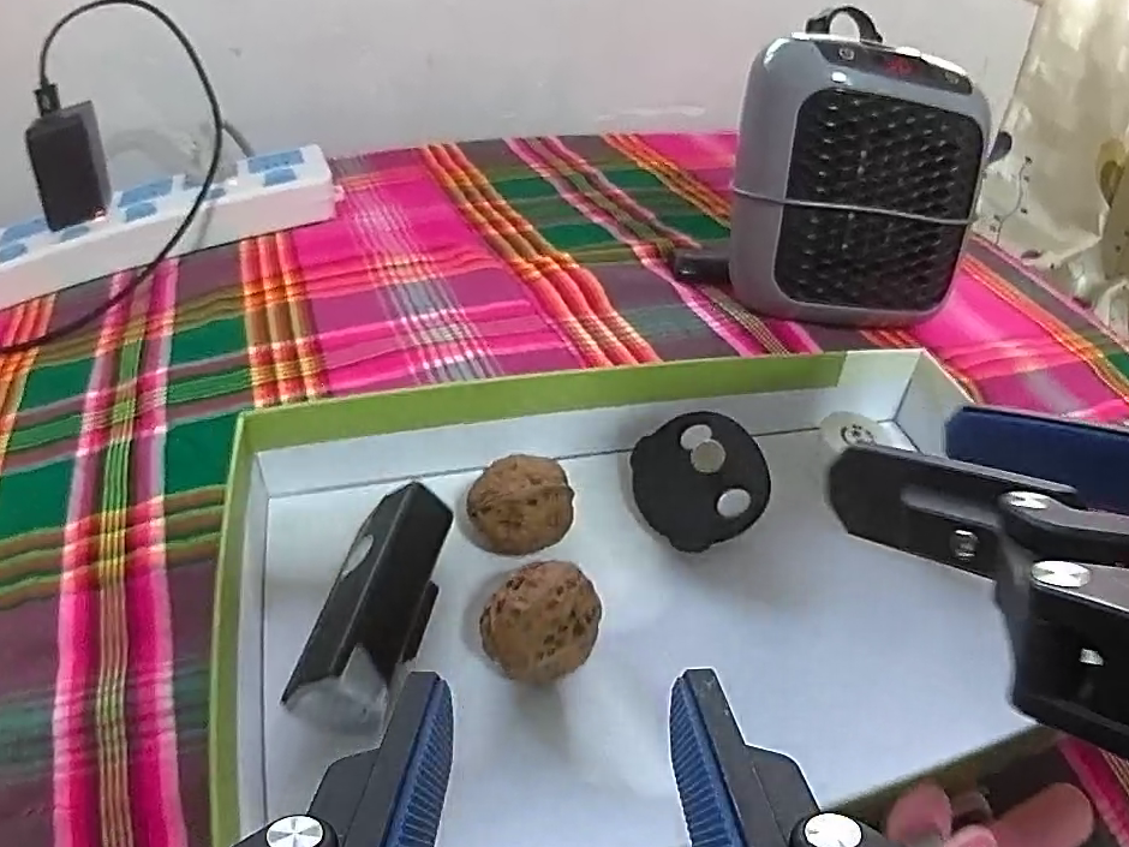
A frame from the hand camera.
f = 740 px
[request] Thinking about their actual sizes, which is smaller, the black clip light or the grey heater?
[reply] the black clip light
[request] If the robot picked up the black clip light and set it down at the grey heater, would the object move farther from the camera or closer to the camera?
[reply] farther
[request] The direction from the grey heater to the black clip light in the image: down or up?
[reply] down
